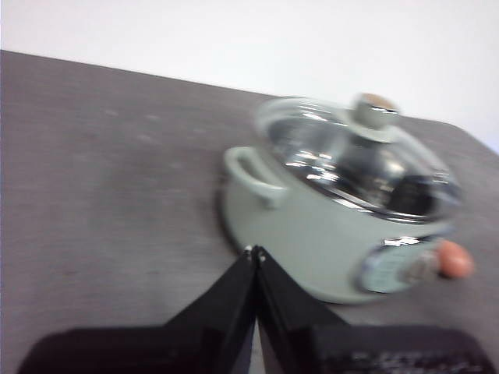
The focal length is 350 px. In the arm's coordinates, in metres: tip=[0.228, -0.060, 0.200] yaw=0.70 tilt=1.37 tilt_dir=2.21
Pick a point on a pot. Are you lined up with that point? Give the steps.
Pot: at (312, 234)
Going straight down, the gripper lands: below the picture
Gap right in the picture: about 0.082 m
Gap up in the picture: about 0.150 m
Picture right, in the arm's axes = (cos(yaw), sin(yaw)) = (cos(0.70), sin(0.70)) = (0.765, 0.644)
Picture up, in the arm's axes = (-sin(yaw), cos(yaw)) = (-0.644, 0.765)
Move = gap right * picture right + gap up * picture up = 0.082 * (0.765, 0.644) + 0.150 * (-0.644, 0.765) = (-0.034, 0.168) m
Goal = tip + move = (0.228, -0.060) + (-0.034, 0.168) = (0.194, 0.108) m
Length of the move = sqrt((-0.034)^2 + 0.168^2) = 0.171 m
Lined up (within 0.02 m)? 0.171 >= 0.02, so no
